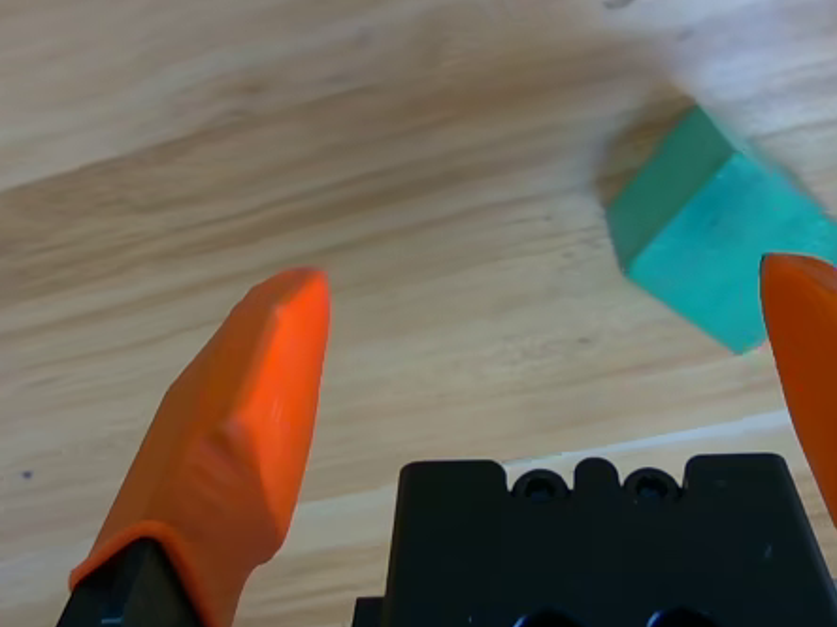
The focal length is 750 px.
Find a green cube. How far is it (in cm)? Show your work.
Position in the image: (709, 208)
Endpoints: (666, 304), (779, 170)
Span in the image = √((779 − 666)² + (304 − 170)²) = 175 px
True span ≈ 4.1 cm
Distance from the camera = focal length × true span ÷ span in the image = 750 × 4.1 ÷ 175 = 17.6 cm
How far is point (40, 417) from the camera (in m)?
0.26
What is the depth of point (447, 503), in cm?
6.9
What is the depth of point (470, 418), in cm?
25.1
